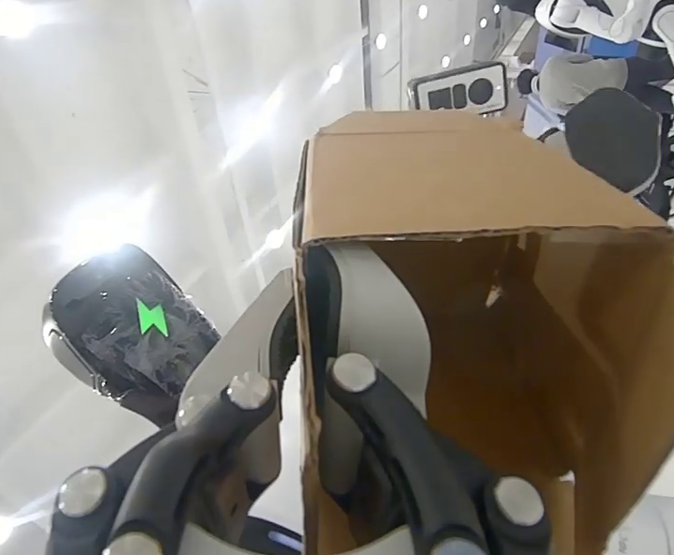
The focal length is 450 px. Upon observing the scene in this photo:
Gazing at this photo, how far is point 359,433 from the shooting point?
0.084 meters

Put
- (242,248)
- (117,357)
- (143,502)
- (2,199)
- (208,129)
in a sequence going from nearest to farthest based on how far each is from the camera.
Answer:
1. (143,502)
2. (117,357)
3. (2,199)
4. (208,129)
5. (242,248)

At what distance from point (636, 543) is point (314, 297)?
0.458 metres

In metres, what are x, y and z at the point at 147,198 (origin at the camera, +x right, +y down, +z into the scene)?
(-1.467, -0.647, 3.392)

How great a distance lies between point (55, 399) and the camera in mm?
3199

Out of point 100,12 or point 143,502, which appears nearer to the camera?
point 143,502

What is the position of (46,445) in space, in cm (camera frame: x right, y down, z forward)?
(-223.2, 131.7, 322.6)

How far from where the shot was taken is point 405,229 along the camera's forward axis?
104mm

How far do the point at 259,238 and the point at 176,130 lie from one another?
1.552 meters

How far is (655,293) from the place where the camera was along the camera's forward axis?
0.110 meters

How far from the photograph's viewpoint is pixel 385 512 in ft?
0.253

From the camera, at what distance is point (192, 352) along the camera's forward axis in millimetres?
516

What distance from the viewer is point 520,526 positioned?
6.7 cm

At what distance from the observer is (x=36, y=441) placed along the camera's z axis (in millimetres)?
3149

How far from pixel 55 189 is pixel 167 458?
3389 mm

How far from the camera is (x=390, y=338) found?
94mm

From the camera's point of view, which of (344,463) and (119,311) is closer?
(344,463)

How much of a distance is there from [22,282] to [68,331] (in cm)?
296.7

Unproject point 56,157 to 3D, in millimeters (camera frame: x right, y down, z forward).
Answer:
(-1866, -820, 2768)

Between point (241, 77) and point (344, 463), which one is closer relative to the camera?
point (344, 463)

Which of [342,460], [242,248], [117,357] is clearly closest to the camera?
[342,460]

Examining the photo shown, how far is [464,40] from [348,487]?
8.225 m

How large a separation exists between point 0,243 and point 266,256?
2619 millimetres
